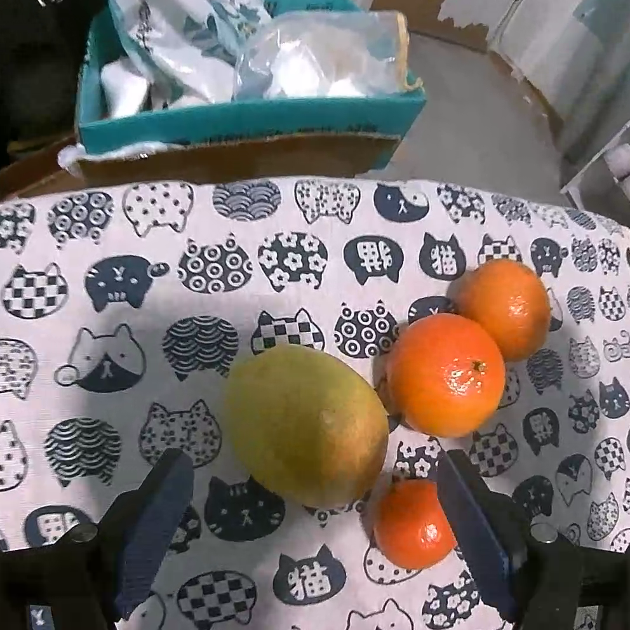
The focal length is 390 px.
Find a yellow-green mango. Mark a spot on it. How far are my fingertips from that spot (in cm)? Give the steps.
Where the fingertips would meet: at (311, 451), depth ≈ 13.1 cm
Yellow-green mango: at (304, 423), depth ≈ 14.5 cm
Forward = object depth - fingertip depth = 14.5 - 13.1 = 1.4 cm
Right of the fingertips ≈ -0.3 cm
Down from the fingertips ≈ -0.7 cm
Straight-line distance = √(forward² + right² + down²) = √(1.4² + (-0.3)² + (-0.7)²) = 1.6 cm
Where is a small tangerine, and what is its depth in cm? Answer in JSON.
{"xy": [411, 524], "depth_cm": 16.7}
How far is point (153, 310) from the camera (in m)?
0.198
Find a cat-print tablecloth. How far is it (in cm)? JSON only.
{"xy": [61, 366], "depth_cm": 17.2}
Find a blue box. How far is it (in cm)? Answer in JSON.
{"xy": [251, 118], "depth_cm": 30.5}
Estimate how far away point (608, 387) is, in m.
0.266
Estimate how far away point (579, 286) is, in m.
0.283
